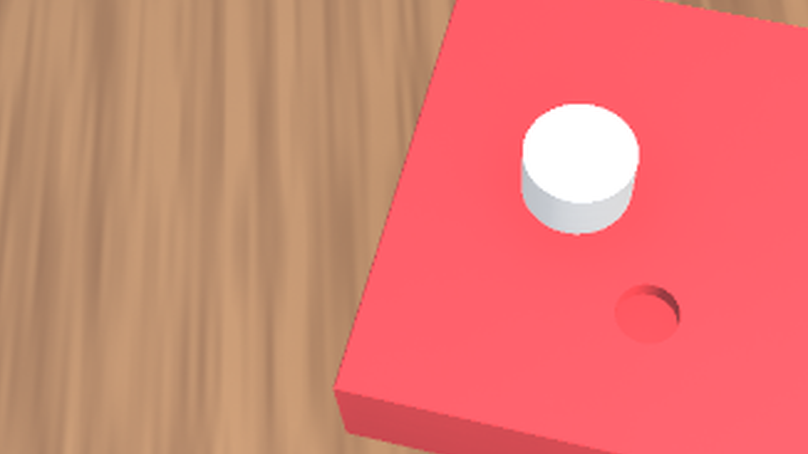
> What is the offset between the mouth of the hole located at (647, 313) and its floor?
0.2 inches.
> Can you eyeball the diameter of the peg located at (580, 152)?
0.9 inches.
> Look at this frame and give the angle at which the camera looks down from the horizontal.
61°.
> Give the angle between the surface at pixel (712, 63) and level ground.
0°.
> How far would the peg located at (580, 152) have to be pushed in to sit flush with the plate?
0.5 inches.
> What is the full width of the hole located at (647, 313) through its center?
0.5 inches.
